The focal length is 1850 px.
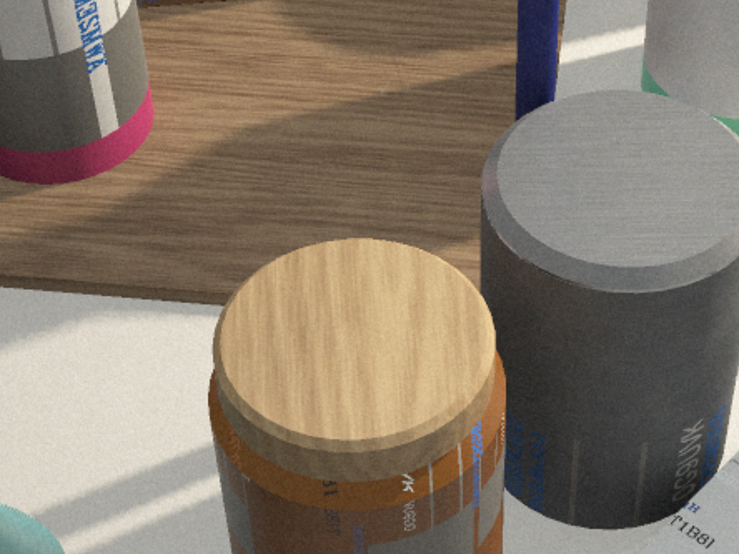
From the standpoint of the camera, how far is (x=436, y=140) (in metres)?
0.640

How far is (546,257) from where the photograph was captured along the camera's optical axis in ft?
1.508

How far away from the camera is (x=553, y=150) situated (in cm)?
48.3

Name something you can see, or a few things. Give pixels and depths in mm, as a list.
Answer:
- jar (362, 469): 417 mm
- can (618, 300): 457 mm

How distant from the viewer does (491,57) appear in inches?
26.32

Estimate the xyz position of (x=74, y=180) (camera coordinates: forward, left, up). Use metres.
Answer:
(0.632, 0.099, 0.032)

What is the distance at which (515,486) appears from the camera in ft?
1.751

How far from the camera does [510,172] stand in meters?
0.478

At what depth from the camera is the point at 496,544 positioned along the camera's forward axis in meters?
0.475

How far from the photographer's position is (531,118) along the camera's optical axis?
49.2 centimetres
